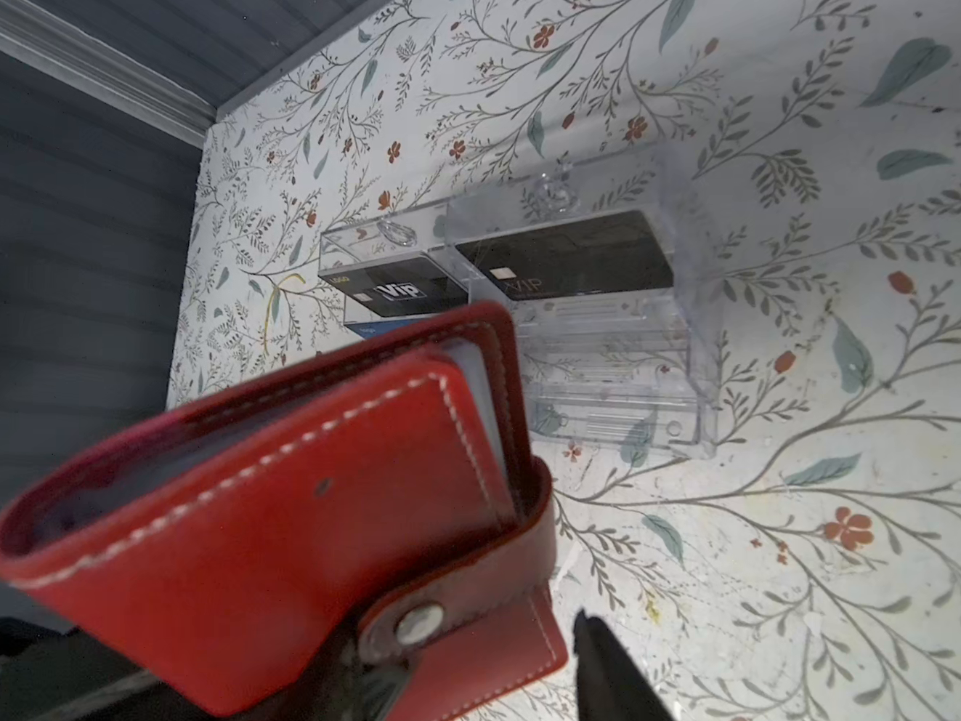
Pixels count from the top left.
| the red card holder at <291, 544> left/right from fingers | left by 2.6 centimeters |
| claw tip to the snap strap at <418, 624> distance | 1.0 centimeters |
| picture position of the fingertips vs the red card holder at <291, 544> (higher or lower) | lower |
